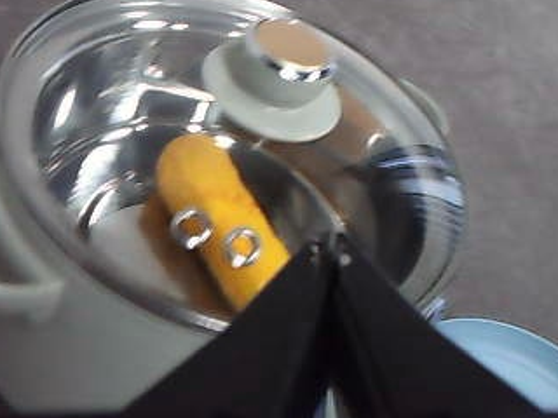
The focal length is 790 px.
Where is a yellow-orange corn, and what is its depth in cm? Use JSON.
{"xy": [222, 215], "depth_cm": 42.3}
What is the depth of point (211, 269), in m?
0.43
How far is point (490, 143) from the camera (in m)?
0.73
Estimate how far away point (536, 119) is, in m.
0.79
